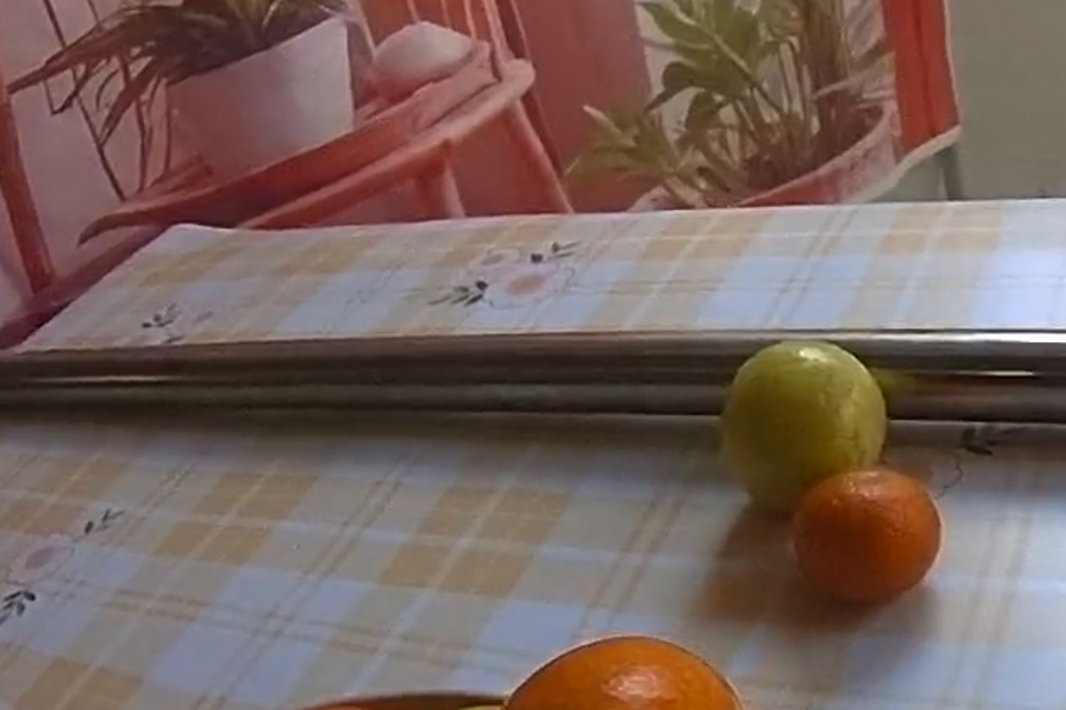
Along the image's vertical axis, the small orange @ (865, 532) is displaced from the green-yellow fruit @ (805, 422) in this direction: down.
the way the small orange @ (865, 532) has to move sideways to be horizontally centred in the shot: left.
